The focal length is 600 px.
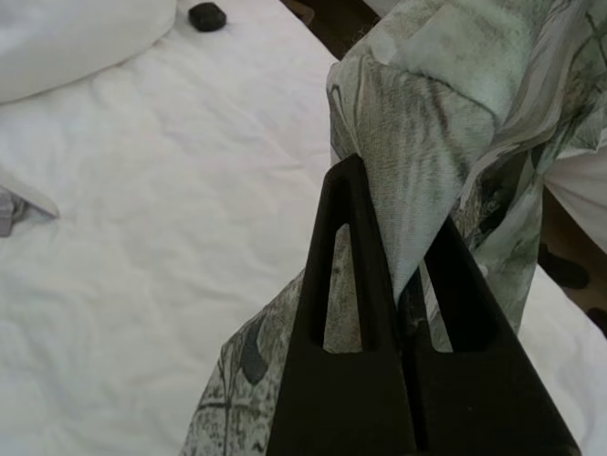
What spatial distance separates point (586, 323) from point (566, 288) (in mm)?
817

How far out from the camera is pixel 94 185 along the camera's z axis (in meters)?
0.719

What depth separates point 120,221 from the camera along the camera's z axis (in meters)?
0.691

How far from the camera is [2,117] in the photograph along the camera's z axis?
2.511 ft

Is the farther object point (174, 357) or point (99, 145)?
point (99, 145)

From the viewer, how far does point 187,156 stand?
77.0cm

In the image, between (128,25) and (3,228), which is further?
(128,25)

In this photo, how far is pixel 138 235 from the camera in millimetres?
684

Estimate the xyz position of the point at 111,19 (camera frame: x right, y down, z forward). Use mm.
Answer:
(-260, -282, 793)

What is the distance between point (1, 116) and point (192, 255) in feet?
1.078

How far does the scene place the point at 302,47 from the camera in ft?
3.201

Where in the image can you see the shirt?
(558,2)

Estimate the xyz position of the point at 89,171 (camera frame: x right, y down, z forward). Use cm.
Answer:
(-26.3, -7.0, 73.2)

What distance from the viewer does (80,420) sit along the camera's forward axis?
55.2 cm

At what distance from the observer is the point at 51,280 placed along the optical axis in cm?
63.5

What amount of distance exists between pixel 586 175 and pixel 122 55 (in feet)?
2.906

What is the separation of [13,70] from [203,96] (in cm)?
24.4

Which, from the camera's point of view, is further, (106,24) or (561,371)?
(106,24)
